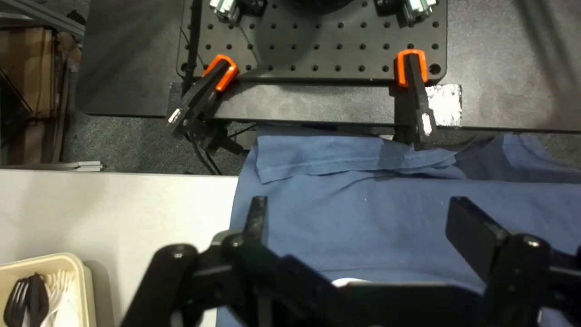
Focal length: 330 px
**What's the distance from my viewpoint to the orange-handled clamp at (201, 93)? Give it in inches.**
14.3 in

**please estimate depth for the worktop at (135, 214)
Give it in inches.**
17.7 in

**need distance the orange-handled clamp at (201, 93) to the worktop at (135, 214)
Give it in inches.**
8.0 in

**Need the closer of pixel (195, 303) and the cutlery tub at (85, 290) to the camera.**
pixel (195, 303)

